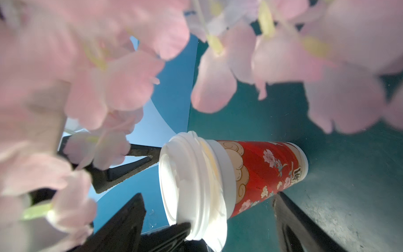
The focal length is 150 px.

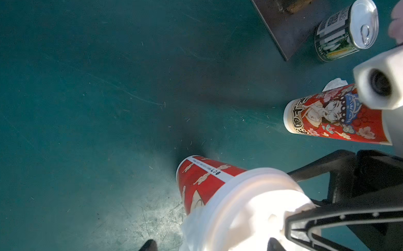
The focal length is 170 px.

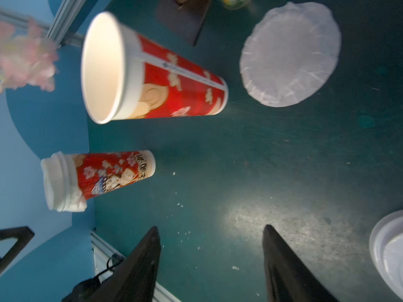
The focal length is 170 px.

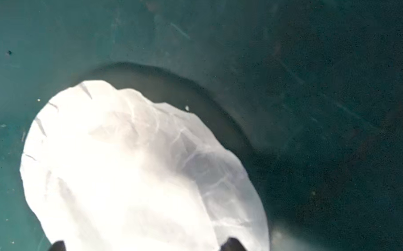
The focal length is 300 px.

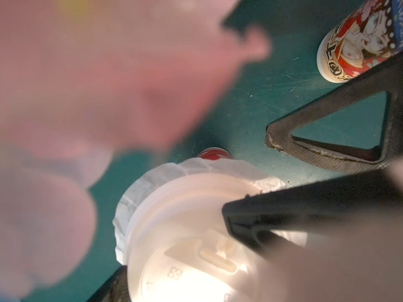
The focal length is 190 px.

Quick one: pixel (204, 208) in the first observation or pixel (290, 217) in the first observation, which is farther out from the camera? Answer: pixel (204, 208) in the first observation
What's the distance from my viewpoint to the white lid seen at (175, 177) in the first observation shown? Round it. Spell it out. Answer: thirteen centimetres
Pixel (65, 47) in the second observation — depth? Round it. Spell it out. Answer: twenty-two centimetres
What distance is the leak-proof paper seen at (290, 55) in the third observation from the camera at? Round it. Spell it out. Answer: twenty centimetres
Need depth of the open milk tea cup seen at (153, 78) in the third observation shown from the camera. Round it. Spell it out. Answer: fifteen centimetres
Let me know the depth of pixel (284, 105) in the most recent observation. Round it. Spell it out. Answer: twenty-five centimetres
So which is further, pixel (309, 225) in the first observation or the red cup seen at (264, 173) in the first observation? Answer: the red cup seen at (264, 173) in the first observation
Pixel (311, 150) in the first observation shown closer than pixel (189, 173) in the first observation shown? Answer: no
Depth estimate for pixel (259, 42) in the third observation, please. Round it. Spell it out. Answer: twenty-two centimetres
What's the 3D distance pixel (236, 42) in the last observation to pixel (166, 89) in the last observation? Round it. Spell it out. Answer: ten centimetres
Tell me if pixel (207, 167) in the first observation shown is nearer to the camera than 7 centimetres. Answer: no
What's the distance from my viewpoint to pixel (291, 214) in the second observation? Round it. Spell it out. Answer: ten centimetres
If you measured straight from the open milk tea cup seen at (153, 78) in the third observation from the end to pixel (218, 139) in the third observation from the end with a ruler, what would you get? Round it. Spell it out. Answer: sixteen centimetres
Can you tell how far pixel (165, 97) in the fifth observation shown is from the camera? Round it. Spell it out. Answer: twenty-six centimetres
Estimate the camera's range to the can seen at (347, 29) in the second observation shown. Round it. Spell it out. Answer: twenty-eight centimetres
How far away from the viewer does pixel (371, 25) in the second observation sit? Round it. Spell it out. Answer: twenty-eight centimetres
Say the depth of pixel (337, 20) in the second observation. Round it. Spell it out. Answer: twenty-nine centimetres
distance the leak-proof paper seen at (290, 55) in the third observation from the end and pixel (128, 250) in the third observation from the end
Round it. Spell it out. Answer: fifty-nine centimetres
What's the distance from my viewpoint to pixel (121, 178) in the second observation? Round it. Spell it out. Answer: twenty-four centimetres
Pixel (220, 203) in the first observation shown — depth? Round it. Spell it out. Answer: twelve centimetres
